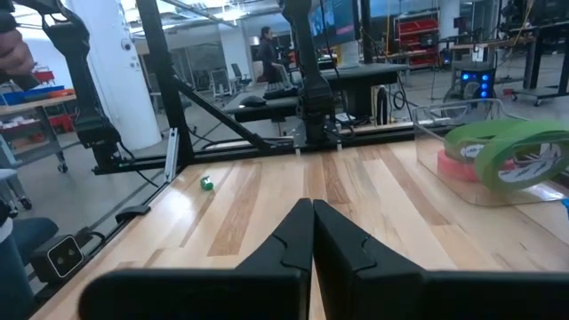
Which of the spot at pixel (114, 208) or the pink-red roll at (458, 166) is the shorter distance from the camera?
The pink-red roll at (458, 166)
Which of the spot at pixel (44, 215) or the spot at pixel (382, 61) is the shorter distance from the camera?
The spot at pixel (382, 61)
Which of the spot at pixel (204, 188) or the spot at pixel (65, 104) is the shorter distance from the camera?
The spot at pixel (204, 188)
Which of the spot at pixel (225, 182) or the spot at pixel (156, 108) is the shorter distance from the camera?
The spot at pixel (225, 182)
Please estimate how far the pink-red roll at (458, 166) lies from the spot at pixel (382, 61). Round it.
1.2 m
